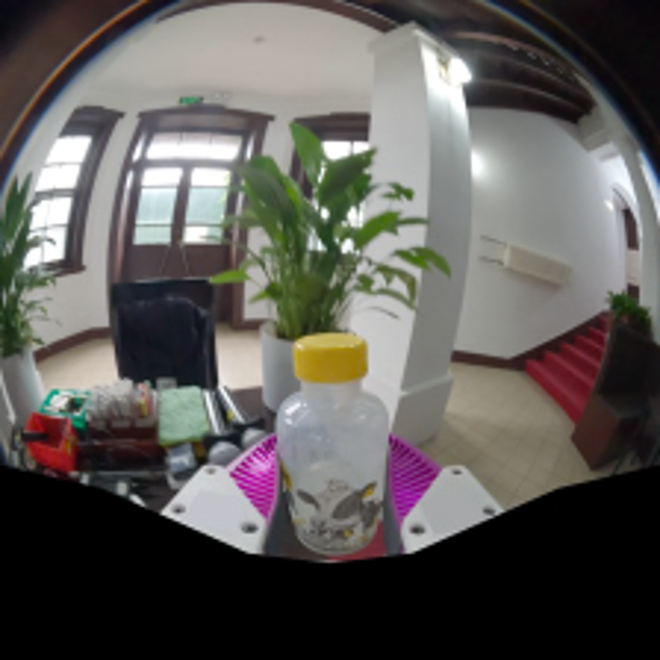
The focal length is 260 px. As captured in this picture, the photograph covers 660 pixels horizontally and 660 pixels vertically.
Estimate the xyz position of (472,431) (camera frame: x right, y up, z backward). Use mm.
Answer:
(990, -715, -1496)

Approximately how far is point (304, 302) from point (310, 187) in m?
3.078

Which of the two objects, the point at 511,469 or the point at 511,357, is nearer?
the point at 511,469

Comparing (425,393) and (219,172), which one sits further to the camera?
(219,172)

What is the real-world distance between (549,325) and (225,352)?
3988 millimetres

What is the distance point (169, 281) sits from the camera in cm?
79.7

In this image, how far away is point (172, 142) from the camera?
7.264ft

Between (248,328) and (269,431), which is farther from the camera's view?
(248,328)

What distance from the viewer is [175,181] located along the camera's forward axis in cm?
250.9

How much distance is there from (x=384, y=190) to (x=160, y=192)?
10.036 feet

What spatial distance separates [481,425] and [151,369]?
2.006 meters

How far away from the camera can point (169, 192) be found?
2535 mm

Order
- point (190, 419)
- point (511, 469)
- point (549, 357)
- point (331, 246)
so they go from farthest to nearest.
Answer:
1. point (549, 357)
2. point (511, 469)
3. point (331, 246)
4. point (190, 419)

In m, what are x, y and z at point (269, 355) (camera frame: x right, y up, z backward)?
(-0.108, -0.045, -0.443)

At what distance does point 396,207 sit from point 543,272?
2.688 meters

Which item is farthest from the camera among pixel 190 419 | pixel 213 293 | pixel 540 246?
pixel 540 246

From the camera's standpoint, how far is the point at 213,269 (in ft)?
10.315

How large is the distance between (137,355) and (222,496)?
85.3cm

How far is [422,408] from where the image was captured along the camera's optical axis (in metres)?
1.270

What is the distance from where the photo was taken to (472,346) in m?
2.884

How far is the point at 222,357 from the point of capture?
226.2 cm

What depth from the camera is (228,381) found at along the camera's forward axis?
1.859 metres

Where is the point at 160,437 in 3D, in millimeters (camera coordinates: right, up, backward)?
(-252, -160, -293)
